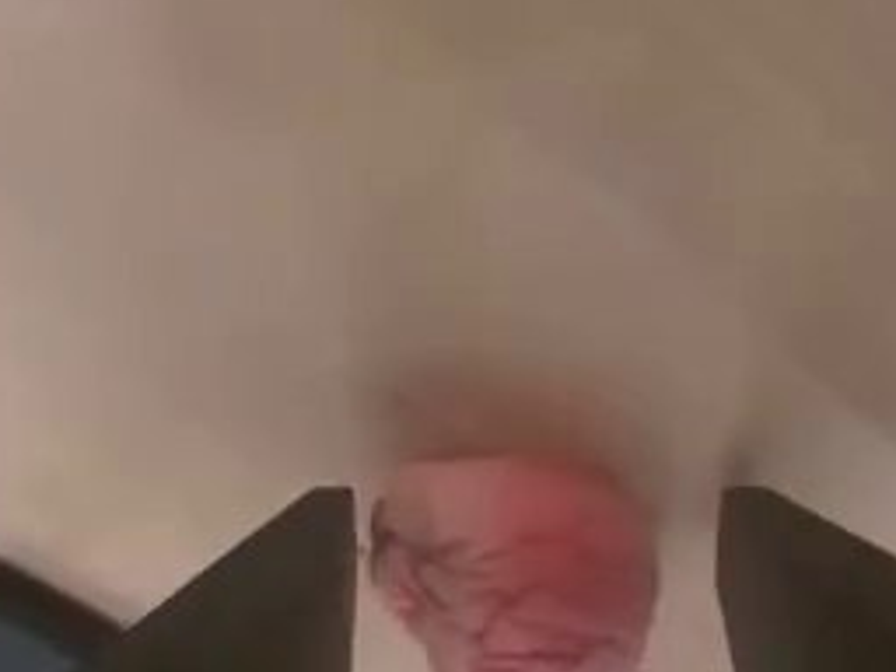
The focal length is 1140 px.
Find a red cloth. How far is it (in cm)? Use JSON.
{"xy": [512, 565], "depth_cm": 10.1}
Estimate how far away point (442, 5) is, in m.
0.08
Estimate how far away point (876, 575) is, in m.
0.09
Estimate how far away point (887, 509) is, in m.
0.11
